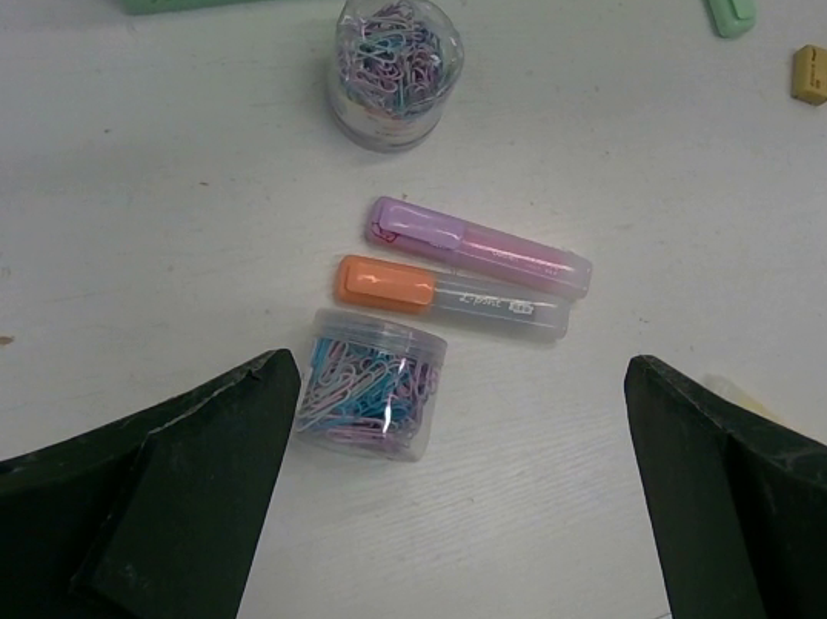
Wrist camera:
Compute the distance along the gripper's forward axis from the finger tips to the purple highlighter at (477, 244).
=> about 13.0 centimeters
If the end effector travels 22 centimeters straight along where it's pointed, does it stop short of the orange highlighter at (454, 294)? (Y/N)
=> N
